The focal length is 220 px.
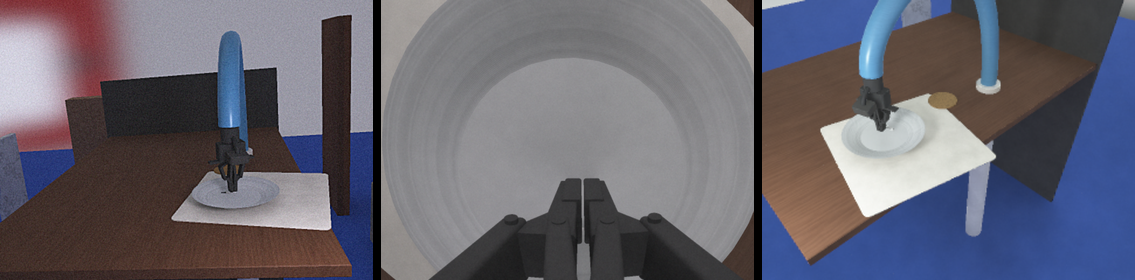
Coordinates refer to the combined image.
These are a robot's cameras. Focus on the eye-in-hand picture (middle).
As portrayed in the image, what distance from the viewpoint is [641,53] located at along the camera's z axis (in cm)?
10.7

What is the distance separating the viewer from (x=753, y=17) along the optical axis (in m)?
0.103

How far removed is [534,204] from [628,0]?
12.7cm

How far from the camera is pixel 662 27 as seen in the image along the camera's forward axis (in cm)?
9.7

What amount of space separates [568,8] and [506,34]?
35mm

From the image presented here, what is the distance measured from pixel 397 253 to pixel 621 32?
27.3cm

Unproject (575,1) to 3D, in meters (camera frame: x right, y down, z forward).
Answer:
(0.003, -0.069, 0.097)

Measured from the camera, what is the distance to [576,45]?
0.361 feet

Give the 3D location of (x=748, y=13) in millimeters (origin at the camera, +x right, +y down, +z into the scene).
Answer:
(127, -92, 103)

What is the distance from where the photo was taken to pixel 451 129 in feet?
0.405

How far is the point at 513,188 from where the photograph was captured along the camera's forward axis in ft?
0.431

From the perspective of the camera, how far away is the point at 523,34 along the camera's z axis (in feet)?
0.352

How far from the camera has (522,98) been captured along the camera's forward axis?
0.393 ft

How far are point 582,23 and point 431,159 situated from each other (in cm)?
12.1

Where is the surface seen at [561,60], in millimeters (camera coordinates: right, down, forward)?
(-4, -43, 114)

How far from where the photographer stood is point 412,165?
12.0cm
